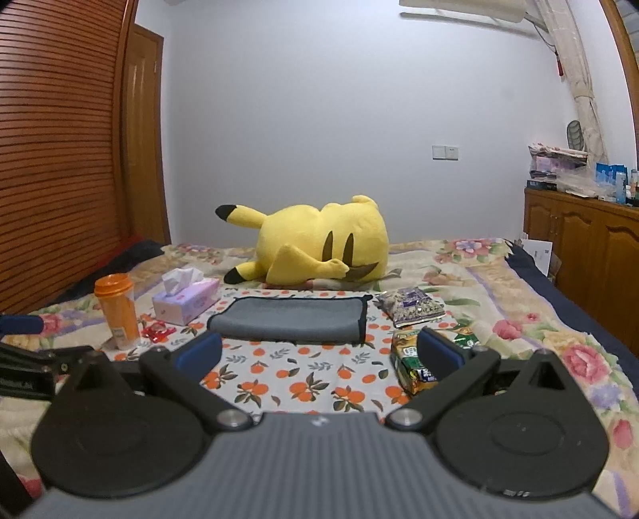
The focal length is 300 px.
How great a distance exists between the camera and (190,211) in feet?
6.667

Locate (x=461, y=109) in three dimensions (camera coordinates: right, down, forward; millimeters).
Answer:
(902, -975, 1558)

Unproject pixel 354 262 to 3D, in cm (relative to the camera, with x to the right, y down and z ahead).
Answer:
(9.1, 0.0, 79.5)

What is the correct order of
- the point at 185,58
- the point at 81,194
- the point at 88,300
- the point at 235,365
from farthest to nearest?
the point at 185,58 > the point at 81,194 > the point at 88,300 > the point at 235,365

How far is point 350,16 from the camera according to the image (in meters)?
1.474

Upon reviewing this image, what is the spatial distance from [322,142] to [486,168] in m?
1.085

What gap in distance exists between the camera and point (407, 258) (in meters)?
1.015

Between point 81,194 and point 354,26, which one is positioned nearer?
point 81,194

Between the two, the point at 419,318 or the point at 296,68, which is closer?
the point at 419,318

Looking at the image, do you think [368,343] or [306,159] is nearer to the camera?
[368,343]

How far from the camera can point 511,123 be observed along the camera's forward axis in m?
1.508

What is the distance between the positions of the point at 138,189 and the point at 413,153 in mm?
1826

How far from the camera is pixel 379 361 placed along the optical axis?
444 mm

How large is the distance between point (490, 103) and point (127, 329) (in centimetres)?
215.3

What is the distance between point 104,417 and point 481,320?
0.663m

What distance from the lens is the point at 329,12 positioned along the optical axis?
148.1cm

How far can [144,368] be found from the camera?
0.243ft

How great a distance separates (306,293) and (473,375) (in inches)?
26.69

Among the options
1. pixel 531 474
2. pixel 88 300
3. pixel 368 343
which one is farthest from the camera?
pixel 88 300

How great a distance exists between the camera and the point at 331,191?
184.7 centimetres

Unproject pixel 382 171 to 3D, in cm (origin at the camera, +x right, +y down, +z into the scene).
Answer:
(38.5, -56.3, 176.1)

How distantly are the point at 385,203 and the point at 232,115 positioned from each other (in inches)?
47.21

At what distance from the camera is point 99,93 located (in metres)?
0.748
